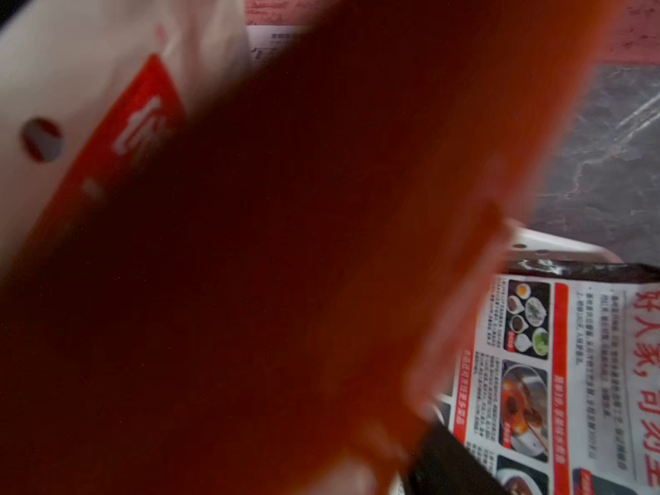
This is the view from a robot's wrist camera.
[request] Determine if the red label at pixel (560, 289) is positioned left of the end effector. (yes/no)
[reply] no
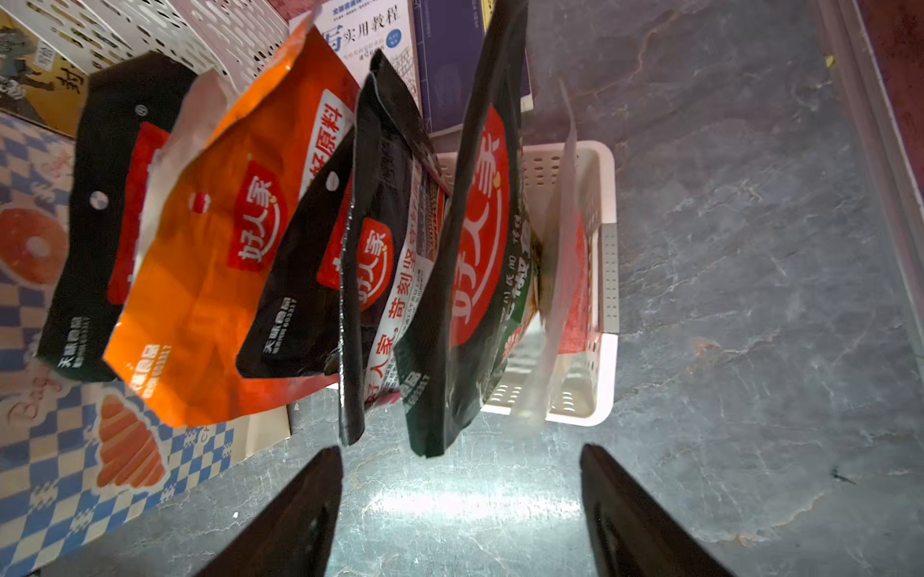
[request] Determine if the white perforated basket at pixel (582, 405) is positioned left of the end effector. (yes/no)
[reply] no
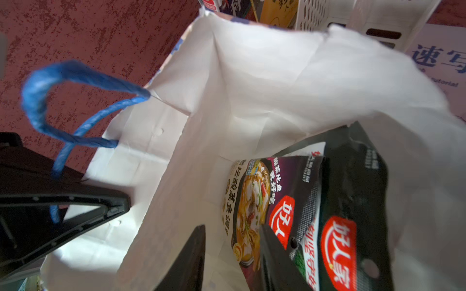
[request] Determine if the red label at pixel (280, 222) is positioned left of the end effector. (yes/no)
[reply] no
